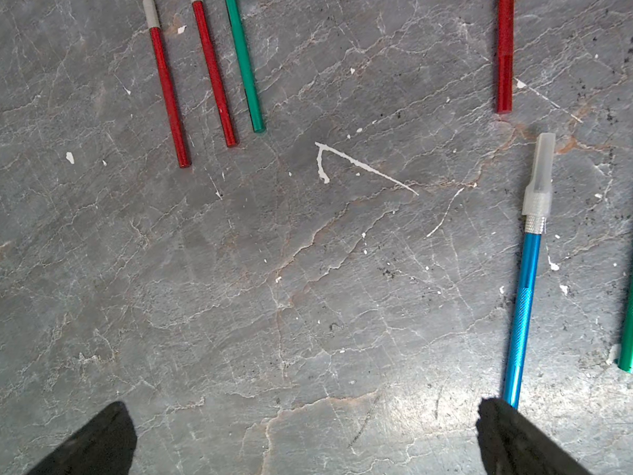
Is it true that the cap at <539, 173> is anywhere but the left half of the image?
yes
Shifting the gripper to the camera's right: is that moving closer to the blue carving knife at <524, 296>?
yes
